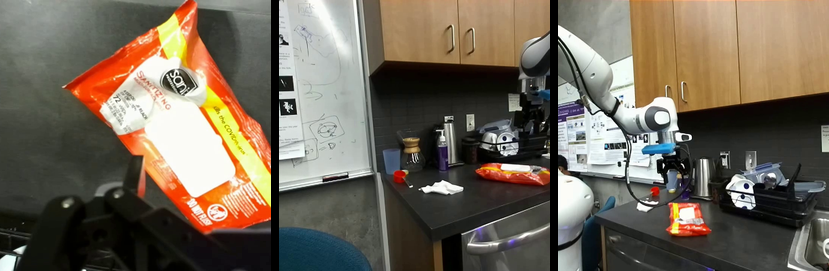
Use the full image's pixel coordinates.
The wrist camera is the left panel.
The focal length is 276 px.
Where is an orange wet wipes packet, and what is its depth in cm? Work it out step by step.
Location: (162, 165)
Opposite edges: (128, 43), (253, 224)
Size in pixels = √((253 - 128)² + (224 - 43)²) = 220 px
Physical size ≈ 26.4 cm
Depth = focal length × physical size / size in pixels = 276 × 26.4 / 220 = 33.1 cm
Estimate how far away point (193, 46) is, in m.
0.284
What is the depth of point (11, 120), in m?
0.359
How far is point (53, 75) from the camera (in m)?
0.330
